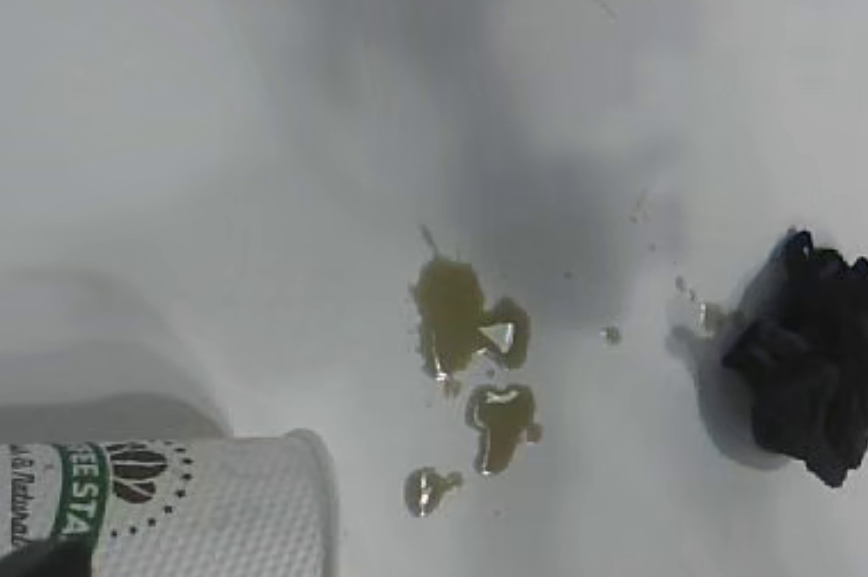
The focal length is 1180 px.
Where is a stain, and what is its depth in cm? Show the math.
Pixel: (500, 415)
Opposite edges: (499, 387), (510, 462)
Size in the image = sqrt((510 - 499)^2 + (462 - 387)^2) = 76 px
Physical size: about 2.8 cm
Depth = focal length * physical size / size in the image = 1180 * 2.8 / 76 = 43.5 cm
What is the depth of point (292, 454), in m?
0.31
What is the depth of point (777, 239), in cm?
47.3
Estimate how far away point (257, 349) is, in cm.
35.8
